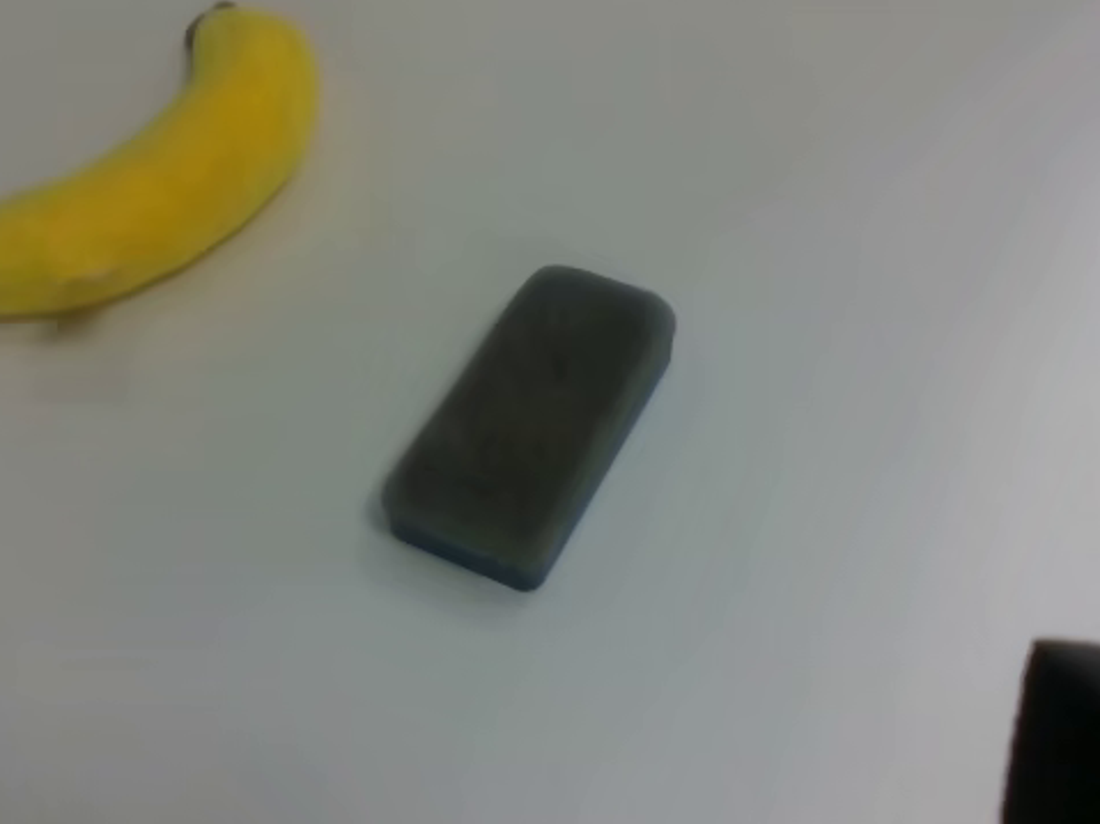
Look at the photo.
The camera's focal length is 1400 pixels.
Operator: Setting something down next to the plush banana but not between the plush banana and the board eraser, which side of the plush banana should it go, left or right?
Robot: left
Operator: Should a centred tool travel away from or towards the left side of the frame to grab the plush banana?
Robot: towards
